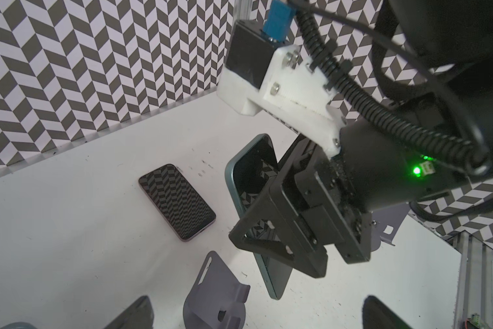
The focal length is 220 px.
Give me a length estimate for the phone near (178,201). Measure in centimeters.

14.7 cm

What depth does the camera see the grey stand near (215,312) at in centimeters?

23.6 cm

